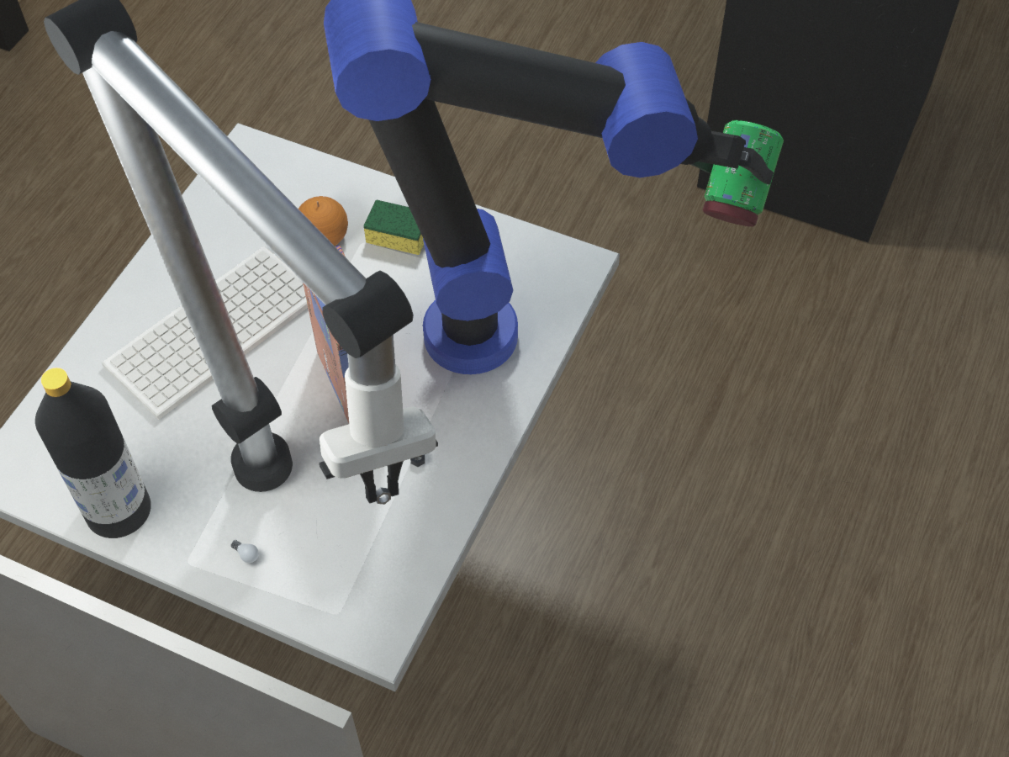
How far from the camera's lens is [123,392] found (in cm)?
196.7

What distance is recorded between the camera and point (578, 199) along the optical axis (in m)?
3.01

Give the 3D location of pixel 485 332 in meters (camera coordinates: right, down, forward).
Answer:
(-0.027, -0.064, 1.953)

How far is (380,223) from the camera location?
2.09m

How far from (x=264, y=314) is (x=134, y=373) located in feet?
0.67

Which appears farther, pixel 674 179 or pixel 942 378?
pixel 674 179

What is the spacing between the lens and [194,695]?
1697 mm

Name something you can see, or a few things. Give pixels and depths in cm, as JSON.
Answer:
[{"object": "jar", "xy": [741, 184], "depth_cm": 179.7}, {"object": "bottle", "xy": [92, 456], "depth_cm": 167.5}]

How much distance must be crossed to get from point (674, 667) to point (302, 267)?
1.32 metres

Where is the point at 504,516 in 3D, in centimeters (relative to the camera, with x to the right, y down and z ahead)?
(0.1, 25.5, 257.7)

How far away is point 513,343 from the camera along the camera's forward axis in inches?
77.94

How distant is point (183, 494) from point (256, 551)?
0.15m

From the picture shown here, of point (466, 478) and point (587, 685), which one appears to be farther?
point (587, 685)

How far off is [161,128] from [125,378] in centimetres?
69.5

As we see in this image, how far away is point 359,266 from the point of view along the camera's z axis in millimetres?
2092

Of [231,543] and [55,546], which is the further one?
[55,546]

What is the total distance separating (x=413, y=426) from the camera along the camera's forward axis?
1.45 meters

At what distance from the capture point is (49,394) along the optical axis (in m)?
1.61
